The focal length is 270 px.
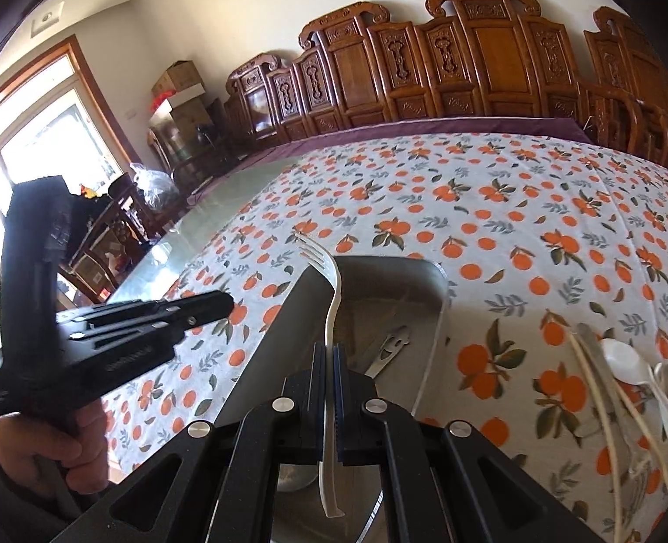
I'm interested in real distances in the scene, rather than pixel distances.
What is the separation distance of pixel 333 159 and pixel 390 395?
547mm

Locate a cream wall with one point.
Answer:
(226, 22)

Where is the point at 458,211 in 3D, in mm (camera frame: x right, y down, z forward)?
(153, -76, 303)

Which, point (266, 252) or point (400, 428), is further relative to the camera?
point (266, 252)

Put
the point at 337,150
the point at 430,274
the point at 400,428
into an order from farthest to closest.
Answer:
the point at 337,150
the point at 430,274
the point at 400,428

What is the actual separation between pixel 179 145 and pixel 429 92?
1.628 m

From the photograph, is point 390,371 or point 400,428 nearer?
point 400,428

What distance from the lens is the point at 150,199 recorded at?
5.002 ft

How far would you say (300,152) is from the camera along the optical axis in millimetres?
1173

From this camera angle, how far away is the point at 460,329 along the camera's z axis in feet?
0.646

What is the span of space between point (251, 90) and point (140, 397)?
1799mm

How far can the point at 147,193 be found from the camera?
60.28 inches

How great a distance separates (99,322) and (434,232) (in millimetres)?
323

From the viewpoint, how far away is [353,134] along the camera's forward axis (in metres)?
1.104

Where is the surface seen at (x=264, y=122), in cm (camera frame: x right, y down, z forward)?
(-44.6, -97.9, 152.9)

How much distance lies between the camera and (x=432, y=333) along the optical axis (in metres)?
0.202

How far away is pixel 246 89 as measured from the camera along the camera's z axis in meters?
1.425

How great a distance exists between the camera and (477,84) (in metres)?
0.799
